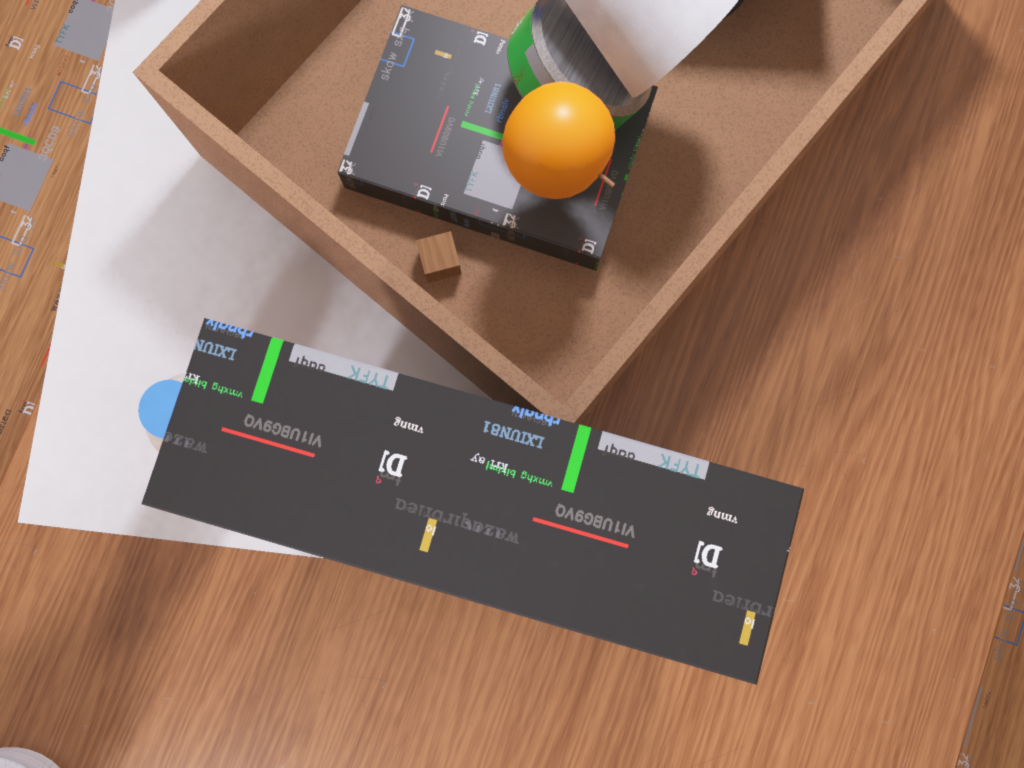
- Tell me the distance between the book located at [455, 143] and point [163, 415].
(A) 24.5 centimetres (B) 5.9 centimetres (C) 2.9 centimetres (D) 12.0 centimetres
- (A)
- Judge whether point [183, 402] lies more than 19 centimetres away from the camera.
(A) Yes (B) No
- (A)
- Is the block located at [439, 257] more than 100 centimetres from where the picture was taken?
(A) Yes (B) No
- (B)
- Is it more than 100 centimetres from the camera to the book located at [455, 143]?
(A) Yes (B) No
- (B)
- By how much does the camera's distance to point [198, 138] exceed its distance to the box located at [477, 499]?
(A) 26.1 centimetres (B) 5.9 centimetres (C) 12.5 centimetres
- (A)
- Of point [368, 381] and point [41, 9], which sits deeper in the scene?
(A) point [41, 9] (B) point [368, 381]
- (A)
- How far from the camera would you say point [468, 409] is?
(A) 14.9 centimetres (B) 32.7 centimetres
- (B)
